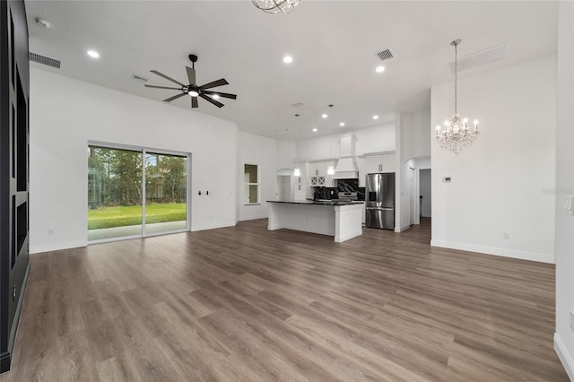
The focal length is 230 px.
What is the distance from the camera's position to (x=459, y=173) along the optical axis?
4754mm

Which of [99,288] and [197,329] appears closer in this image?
[197,329]

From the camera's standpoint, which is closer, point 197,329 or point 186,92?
point 197,329

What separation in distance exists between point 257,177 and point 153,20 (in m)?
6.81

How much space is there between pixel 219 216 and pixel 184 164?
6.30ft

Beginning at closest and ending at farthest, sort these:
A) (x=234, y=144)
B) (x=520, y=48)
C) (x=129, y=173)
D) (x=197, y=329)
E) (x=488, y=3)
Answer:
(x=197, y=329), (x=488, y=3), (x=520, y=48), (x=129, y=173), (x=234, y=144)

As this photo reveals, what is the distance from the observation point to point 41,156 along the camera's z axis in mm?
4387

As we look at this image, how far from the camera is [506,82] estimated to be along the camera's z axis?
14.1 feet

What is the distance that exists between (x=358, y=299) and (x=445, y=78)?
187 inches

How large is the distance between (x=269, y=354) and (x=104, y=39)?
4.75m

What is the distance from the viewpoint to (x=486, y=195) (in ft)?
14.7

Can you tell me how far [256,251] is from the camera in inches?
180

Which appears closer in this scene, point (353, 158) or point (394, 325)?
point (394, 325)

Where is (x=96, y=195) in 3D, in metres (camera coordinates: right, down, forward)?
(-4.34, 0.09, 5.21)

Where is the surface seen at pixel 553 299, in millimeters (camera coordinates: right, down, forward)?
(3062, 1240, 2621)

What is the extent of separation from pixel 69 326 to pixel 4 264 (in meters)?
0.81

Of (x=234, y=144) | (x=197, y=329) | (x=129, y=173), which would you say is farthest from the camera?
(x=234, y=144)

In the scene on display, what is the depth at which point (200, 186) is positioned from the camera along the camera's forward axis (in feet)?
22.4

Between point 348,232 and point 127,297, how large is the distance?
4.64m

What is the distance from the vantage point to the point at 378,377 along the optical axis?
152cm

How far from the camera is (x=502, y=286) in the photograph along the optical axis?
297cm

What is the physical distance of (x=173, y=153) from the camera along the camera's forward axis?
6426mm

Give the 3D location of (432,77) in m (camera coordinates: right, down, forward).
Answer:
(2.95, -2.30, 4.63)
